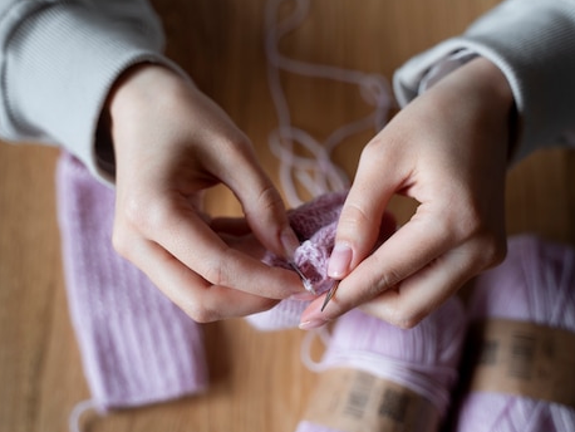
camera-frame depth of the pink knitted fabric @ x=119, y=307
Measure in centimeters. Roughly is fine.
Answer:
65 cm
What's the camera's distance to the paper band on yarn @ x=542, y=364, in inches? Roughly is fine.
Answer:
24 in
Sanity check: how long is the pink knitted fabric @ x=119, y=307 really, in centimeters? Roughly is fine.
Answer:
15 cm
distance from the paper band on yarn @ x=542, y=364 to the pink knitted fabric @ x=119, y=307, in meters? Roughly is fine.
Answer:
0.25 m
